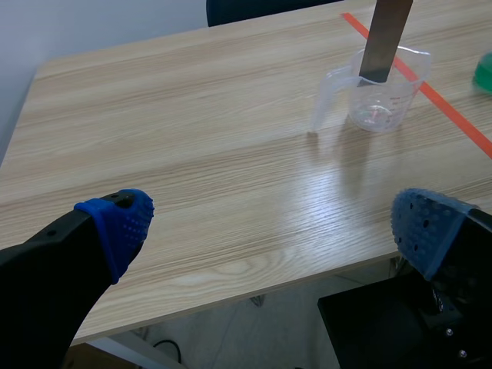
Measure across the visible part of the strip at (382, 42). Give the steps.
Physical size ≈ 3.8 cm
Endpoints: (367, 37), (398, 47)
Apparent size = √((398 - 367)² + (47 - 37)²) = 33 px
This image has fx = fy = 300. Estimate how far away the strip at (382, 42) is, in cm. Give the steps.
Depth = focal length × physical size / apparent size = 300 × 3.8 / 33 = 34.5 cm
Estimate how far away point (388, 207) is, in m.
0.349
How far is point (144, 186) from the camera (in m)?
0.396
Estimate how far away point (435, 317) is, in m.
0.478
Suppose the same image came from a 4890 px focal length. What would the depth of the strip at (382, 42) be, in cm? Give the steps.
Depth = focal length × physical size / apparent size = 4890 × 3.8 / 33 = 563.1 cm
